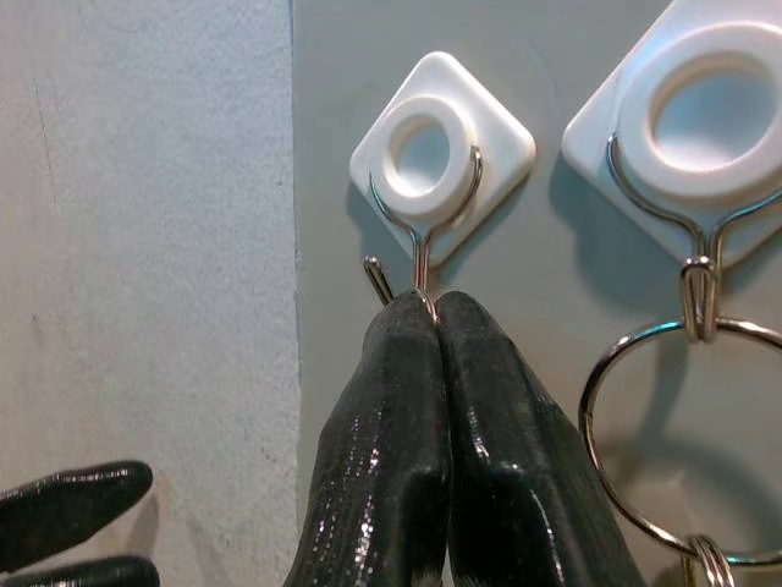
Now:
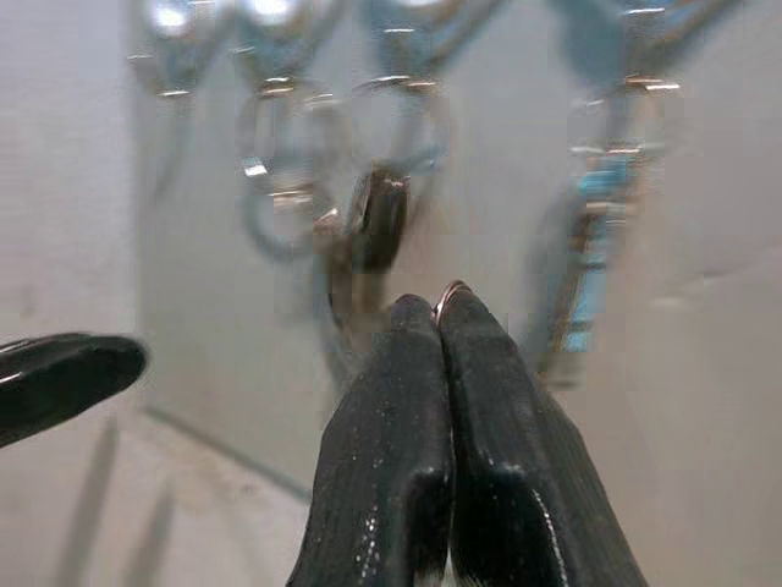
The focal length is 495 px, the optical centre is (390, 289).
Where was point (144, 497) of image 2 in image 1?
out of view
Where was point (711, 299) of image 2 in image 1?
out of view
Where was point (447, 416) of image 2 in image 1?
on the gripper
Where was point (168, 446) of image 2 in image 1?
out of view
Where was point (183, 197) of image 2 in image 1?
hidden
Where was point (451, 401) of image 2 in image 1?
on the gripper
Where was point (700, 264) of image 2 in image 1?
out of view
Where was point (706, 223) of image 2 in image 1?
out of view
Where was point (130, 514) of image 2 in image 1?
out of view
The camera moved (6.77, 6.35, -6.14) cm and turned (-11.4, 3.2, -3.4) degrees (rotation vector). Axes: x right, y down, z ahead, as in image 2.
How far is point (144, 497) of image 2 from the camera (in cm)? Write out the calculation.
Match in image 1: out of view, so can't triangulate
Depth by eye ≈ 29.4 cm
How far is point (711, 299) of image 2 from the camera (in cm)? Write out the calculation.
Match in image 1: out of view, so can't triangulate
Depth by eye ≈ 10.9 cm
